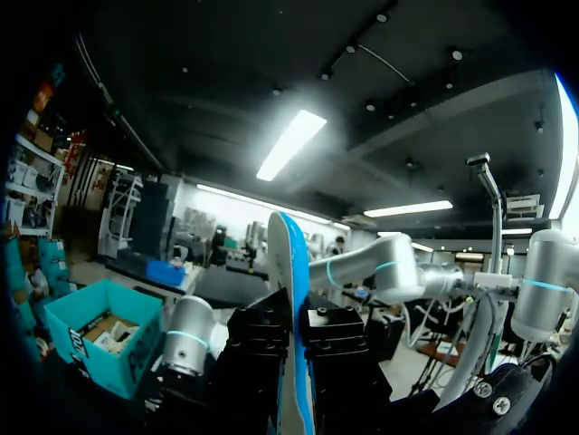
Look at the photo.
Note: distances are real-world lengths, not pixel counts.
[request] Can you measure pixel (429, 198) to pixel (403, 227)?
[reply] 1.83 m
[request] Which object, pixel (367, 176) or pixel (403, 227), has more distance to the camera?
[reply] pixel (403, 227)
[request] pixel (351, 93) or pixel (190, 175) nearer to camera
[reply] pixel (351, 93)
